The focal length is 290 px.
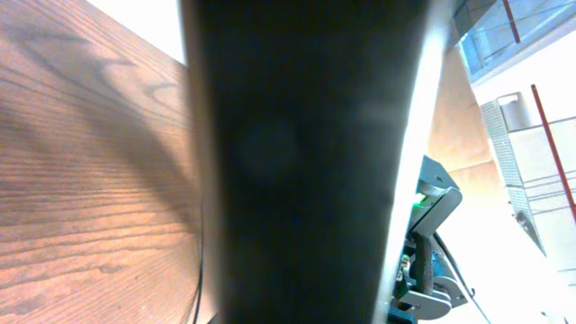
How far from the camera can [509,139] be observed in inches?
116.43

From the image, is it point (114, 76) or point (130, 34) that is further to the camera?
point (130, 34)

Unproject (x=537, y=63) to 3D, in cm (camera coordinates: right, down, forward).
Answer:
(208.3, -83.4, 243.9)

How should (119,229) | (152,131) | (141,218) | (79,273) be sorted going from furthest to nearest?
(152,131) > (141,218) > (119,229) > (79,273)

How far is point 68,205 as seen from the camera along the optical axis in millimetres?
285

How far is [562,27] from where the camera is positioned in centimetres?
219.5

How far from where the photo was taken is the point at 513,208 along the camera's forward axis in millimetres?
3040

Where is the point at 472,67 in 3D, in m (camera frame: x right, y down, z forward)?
(1.933, -1.011, 3.073)

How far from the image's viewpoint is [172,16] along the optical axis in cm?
47.3

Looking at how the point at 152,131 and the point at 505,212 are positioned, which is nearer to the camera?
the point at 152,131

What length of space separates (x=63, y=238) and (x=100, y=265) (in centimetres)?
5.0

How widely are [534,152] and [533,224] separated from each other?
2.319ft

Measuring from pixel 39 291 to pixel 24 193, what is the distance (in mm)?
83

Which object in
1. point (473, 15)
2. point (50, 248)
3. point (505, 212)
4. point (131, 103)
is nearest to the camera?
point (50, 248)

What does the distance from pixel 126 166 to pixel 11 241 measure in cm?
15.9

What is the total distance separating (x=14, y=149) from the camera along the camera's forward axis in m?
0.249

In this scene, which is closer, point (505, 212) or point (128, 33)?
point (128, 33)

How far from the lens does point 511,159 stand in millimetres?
2990

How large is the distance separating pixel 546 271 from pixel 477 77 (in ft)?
6.272

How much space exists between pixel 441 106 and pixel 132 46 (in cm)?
94.4

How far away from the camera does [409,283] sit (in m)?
0.224

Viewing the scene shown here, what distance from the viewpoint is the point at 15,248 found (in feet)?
0.760

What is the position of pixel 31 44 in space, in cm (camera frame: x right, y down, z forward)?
(-26.0, -11.8, 29.1)
